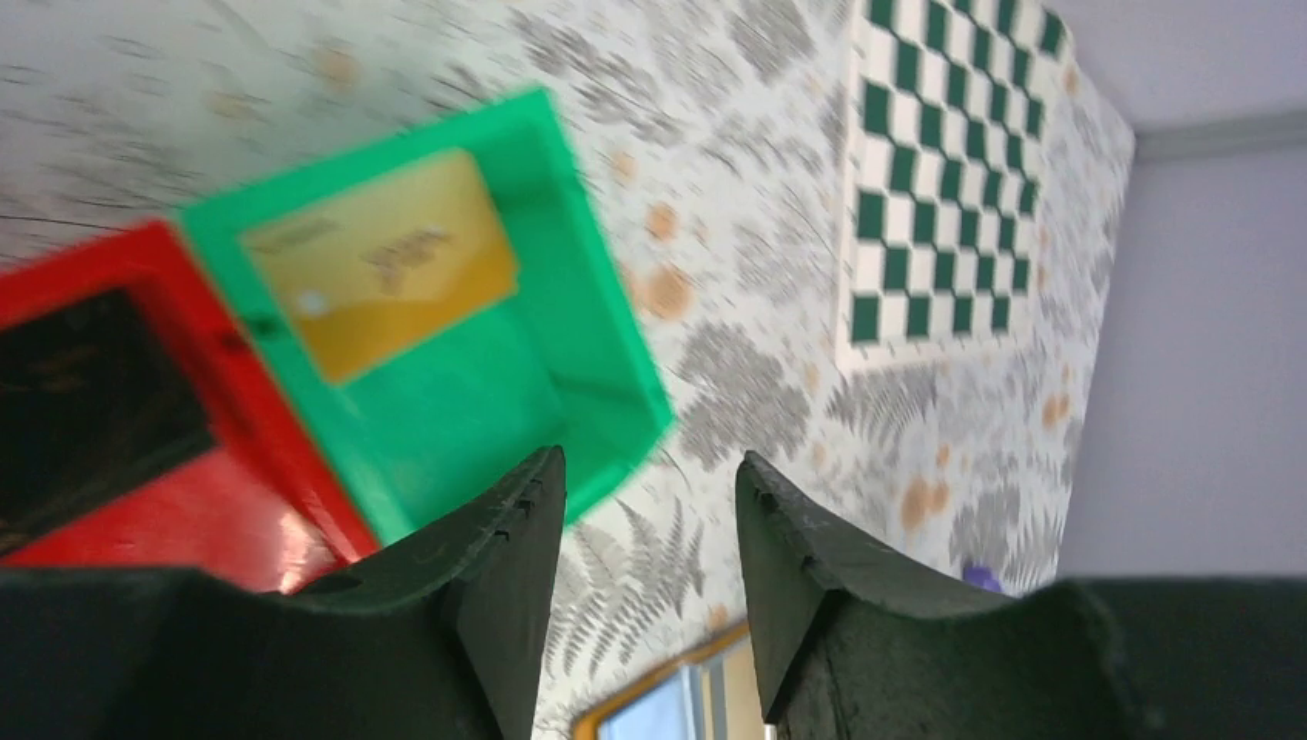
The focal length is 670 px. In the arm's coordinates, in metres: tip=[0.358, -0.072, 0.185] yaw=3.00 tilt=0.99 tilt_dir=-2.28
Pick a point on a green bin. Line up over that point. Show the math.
Green bin: at (480, 401)
Going straight down, the gripper lands at: (397, 390)
Error right in the image ≈ 0.037 m
Error up in the image ≈ -0.008 m
Image right, in the arm's axes = (cos(yaw), sin(yaw)) = (cos(3.00), sin(3.00)) = (-0.990, 0.141)
Image up, in the arm's axes = (-sin(yaw), cos(yaw)) = (-0.141, -0.990)
Move = error right * image right + error up * image up = 0.037 * (-0.990, 0.141) + (-0.008) * (-0.141, -0.990) = (-0.036, 0.013) m
Goal = tip + move = (0.358, -0.072) + (-0.036, 0.013) = (0.322, -0.059) m
Length of the move = sqrt((-0.036)^2 + 0.013^2) = 0.038 m
Lined up already (within 0.02 m)? 0.038 >= 0.02, so no
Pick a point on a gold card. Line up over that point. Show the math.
Gold card: at (378, 262)
Going straight down, the gripper lands at: (397, 390)
Error right in the image ≈ -0.015 m
Error up in the image ≈ 0.050 m
Image right, in the arm's axes = (cos(yaw), sin(yaw)) = (cos(3.00), sin(3.00)) = (-0.990, 0.141)
Image up, in the arm's axes = (-sin(yaw), cos(yaw)) = (-0.141, -0.990)
Move = error right * image right + error up * image up = -0.015 * (-0.990, 0.141) + 0.050 * (-0.141, -0.990) = (0.008, -0.052) m
Goal = tip + move = (0.358, -0.072) + (0.008, -0.052) = (0.366, -0.124) m
Length of the move = sqrt(0.008^2 + (-0.052)^2) = 0.053 m
Lined up already (within 0.02 m)? 0.053 >= 0.02, so no
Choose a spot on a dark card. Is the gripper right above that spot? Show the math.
Dark card: at (79, 407)
Going straight down, the gripper lands at: (397, 390)
Error right in the image ≈ -0.101 m
Error up in the image ≈ 0.003 m
Image right, in the arm's axes = (cos(yaw), sin(yaw)) = (cos(3.00), sin(3.00)) = (-0.990, 0.141)
Image up, in the arm's axes = (-sin(yaw), cos(yaw)) = (-0.141, -0.990)
Move = error right * image right + error up * image up = -0.101 * (-0.990, 0.141) + 0.003 * (-0.141, -0.990) = (0.100, -0.017) m
Goal = tip + move = (0.358, -0.072) + (0.100, -0.017) = (0.458, -0.089) m
Length of the move = sqrt(0.100^2 + (-0.017)^2) = 0.101 m
Lined up (within 0.02 m)? 0.101 >= 0.02, so no
